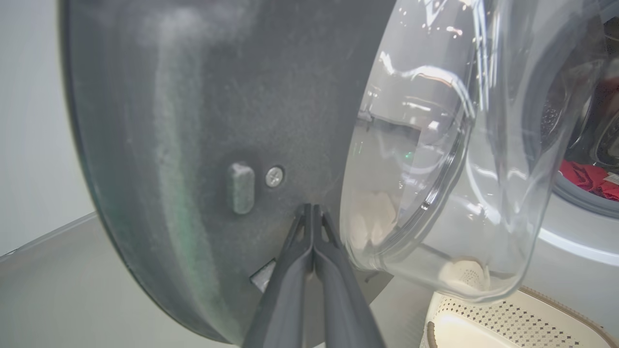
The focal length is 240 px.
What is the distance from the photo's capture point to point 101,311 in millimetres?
476

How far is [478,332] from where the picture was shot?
1.556 ft

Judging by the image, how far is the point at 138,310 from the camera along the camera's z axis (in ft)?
1.601

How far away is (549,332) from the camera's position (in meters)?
0.407
